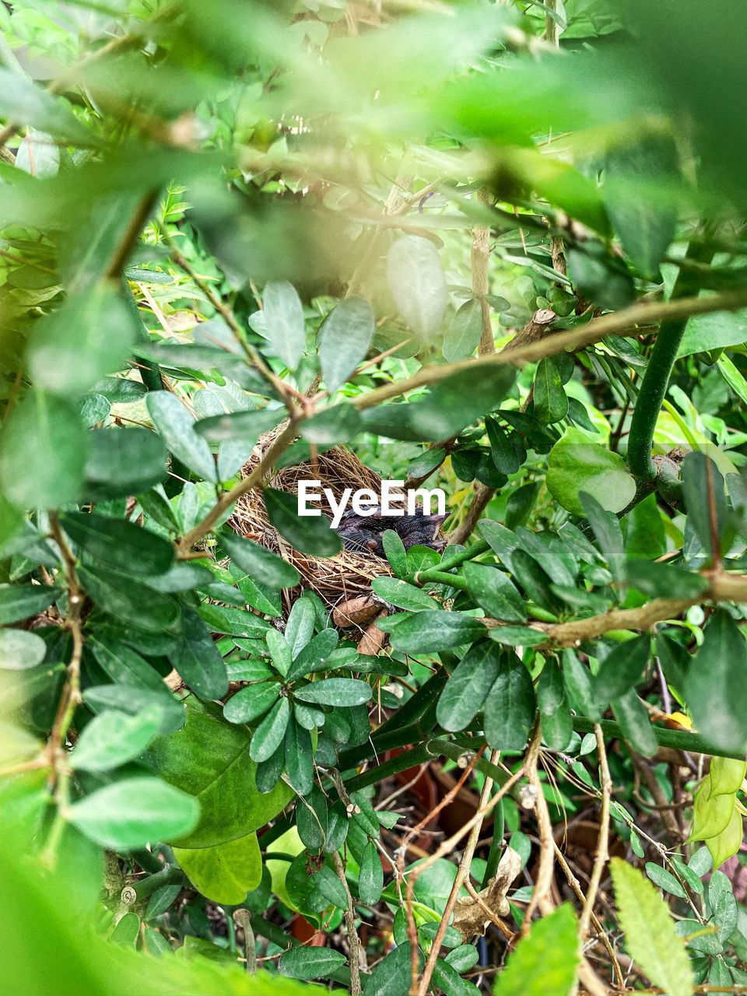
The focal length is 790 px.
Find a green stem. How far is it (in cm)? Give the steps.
Position in the image: (660, 376)
Edge pixels: (633, 475), (697, 246)
Apparent span = sqrt((697 - 633)^2 + (475 - 246)^2) = 238 px
Real span ≈ 14.2 cm
Depth = focal length * real span / apparent span = 790 * 14.2 / 238 = 47.1 cm
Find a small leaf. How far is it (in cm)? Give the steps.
Position in the image: (135, 814)
Edge pixels: (70, 818), (198, 809)
Apparent span = sqrt((198 - 70)^2 + (818 - 809)^2) = 128 px
Real span ≈ 4.3 cm
Depth = focal length * real span / apparent span = 790 * 4.3 / 128 = 26.5 cm
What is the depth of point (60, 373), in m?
0.272
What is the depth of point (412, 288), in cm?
36.2
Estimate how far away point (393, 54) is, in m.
0.292
